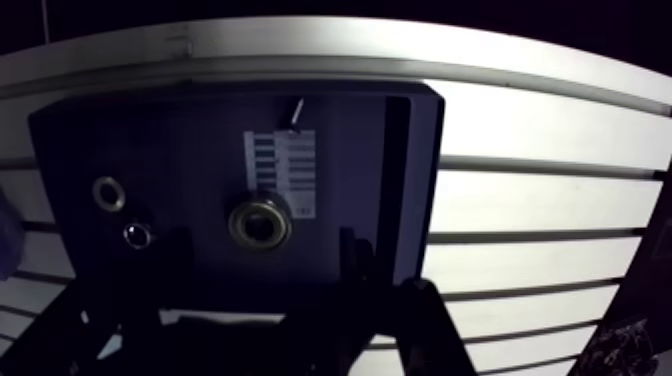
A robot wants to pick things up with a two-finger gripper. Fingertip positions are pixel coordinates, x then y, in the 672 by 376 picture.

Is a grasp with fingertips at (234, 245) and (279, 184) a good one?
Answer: Yes

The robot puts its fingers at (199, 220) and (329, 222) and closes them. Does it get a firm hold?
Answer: Yes

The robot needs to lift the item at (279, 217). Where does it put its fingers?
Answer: [[214, 205], [310, 232]]

